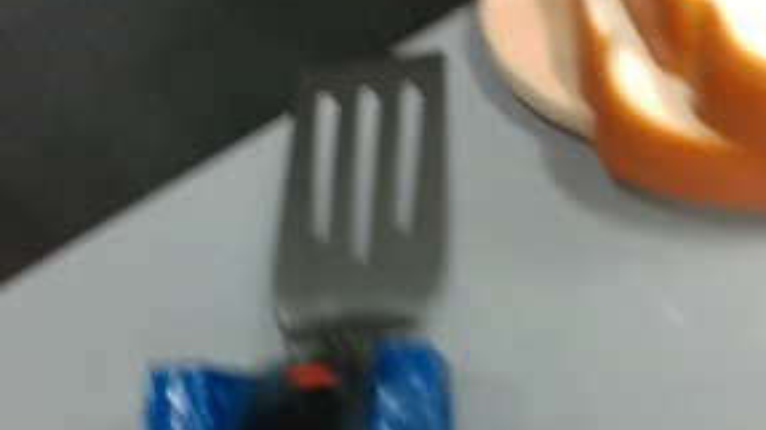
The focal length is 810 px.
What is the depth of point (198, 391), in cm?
13.9
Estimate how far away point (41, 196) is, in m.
0.422
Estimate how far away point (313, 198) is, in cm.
20.9
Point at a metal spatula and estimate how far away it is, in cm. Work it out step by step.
Location: (364, 228)
Opposite edges: (286, 202), (444, 202)
Apparent span = 444 - 286 = 158 px
Real span ≈ 4.1 cm
Depth = focal length · real span / apparent span = 810 · 4.1 / 158 = 21.0 cm
